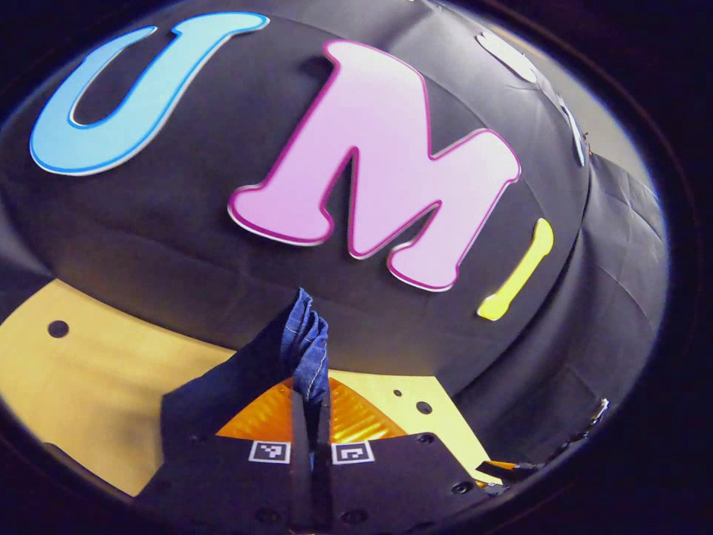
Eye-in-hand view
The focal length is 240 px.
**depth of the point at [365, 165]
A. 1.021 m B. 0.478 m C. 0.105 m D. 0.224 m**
D.

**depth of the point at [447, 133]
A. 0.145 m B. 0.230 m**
B.

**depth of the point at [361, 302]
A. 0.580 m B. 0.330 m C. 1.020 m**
B.

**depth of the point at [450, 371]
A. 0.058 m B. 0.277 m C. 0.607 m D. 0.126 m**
C.

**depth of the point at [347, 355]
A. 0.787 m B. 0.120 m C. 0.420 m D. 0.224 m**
C.

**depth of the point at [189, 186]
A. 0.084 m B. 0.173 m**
B.

